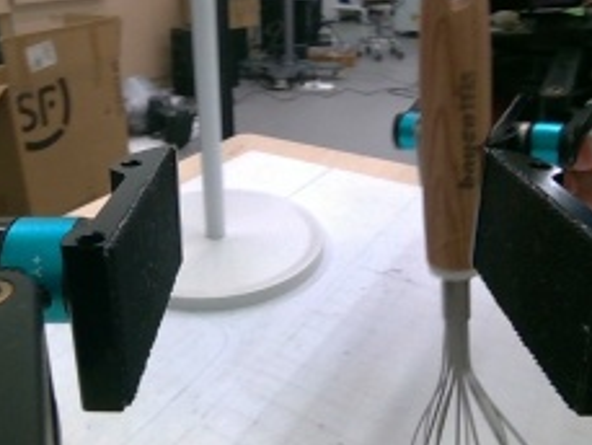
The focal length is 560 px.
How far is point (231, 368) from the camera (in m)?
0.39
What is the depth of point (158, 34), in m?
3.44
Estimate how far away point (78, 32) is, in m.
1.87
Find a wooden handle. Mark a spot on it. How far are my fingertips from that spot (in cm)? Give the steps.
Where the fingertips would meet: pixel (322, 196), depth ≈ 11.4 cm
Wooden handle: pixel (453, 47), depth ≈ 17.1 cm
Ahead = object depth - fingertip depth = 17.1 - 11.4 = 5.7 cm
Right of the fingertips ≈ 4.5 cm
Down from the fingertips ≈ -4.2 cm
Total distance = sqrt(ahead^2 + right^2 + down^2) = sqrt(5.7^2 + 4.5^2 + (-4.2)^2) = 8.4 cm
